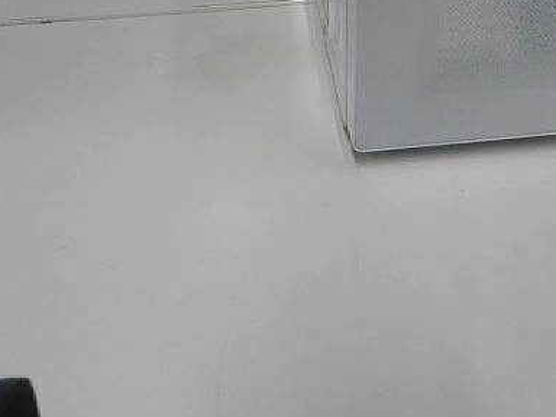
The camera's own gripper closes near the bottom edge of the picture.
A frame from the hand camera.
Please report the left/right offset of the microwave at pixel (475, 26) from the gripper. right 10.7 centimetres
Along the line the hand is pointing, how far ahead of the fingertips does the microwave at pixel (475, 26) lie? 37.2 centimetres
